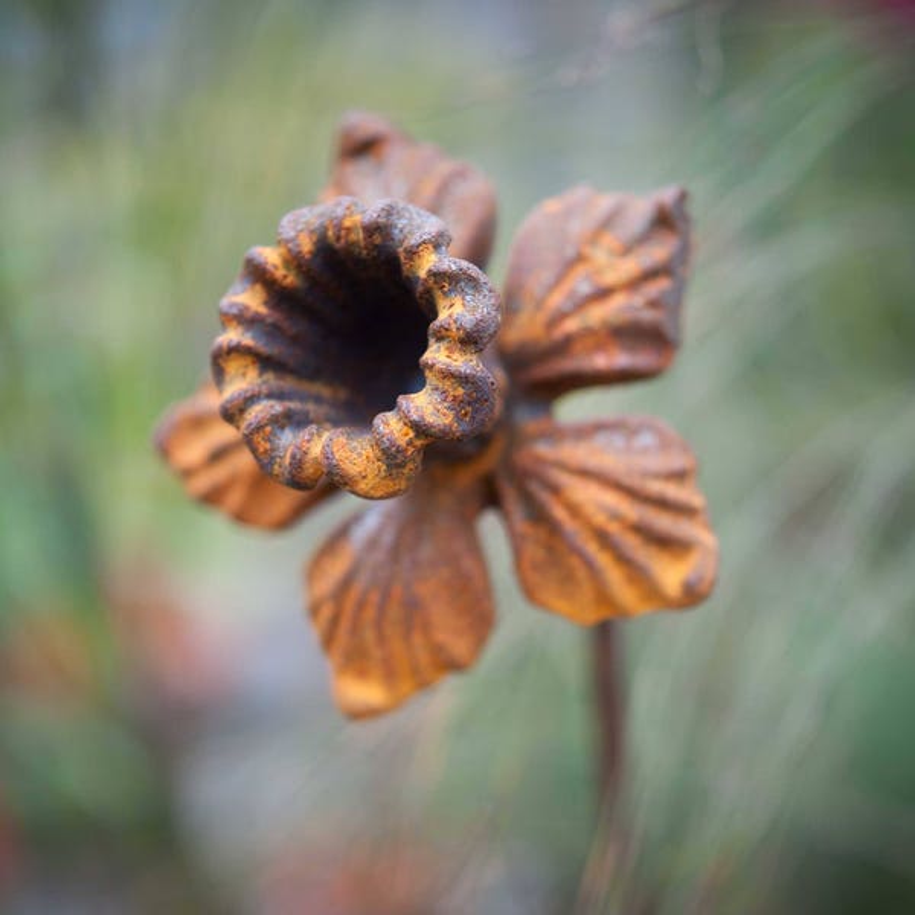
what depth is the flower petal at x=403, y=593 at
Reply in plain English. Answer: That's 28.0 cm.
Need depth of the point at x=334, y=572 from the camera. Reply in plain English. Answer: It's 28.5 cm away.
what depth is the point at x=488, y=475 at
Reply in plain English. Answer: About 28.3 cm.
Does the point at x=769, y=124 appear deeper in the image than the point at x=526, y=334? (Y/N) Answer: Y
